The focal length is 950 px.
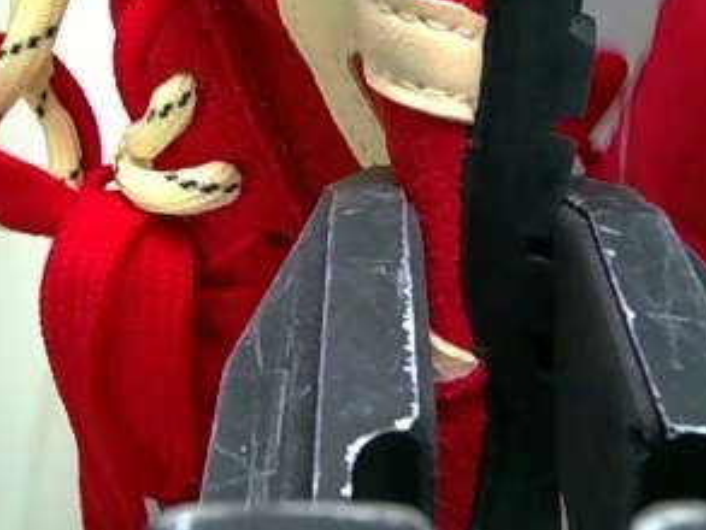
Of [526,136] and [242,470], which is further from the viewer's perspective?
[526,136]

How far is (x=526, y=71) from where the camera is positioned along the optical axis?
81 mm

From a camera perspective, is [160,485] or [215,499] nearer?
[215,499]

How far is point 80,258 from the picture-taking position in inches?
4.35

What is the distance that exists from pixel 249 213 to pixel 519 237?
0.037 meters

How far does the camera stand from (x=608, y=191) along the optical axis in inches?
3.55

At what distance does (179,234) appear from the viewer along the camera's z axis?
0.369ft

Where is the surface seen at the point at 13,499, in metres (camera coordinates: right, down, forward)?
(-0.126, 0.086, 0.370)

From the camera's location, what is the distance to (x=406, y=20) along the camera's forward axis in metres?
0.082

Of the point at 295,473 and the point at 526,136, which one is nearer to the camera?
the point at 295,473

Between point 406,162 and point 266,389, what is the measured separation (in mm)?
30

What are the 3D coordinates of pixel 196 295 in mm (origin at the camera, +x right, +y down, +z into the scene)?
(-18, 3, 114)

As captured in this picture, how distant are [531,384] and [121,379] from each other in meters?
0.048

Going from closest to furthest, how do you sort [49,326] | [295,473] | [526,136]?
[295,473], [526,136], [49,326]

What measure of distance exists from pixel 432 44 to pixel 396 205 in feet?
0.051

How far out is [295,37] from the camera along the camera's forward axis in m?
0.092

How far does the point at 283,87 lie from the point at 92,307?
0.106ft

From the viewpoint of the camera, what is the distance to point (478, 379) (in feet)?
0.308

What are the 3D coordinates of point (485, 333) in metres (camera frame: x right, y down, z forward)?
(0.013, 0.006, 0.092)

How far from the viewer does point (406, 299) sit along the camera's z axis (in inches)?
2.86

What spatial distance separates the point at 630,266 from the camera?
7.8 cm

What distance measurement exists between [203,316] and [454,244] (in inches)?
1.51

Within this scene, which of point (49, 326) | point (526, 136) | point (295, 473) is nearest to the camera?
point (295, 473)
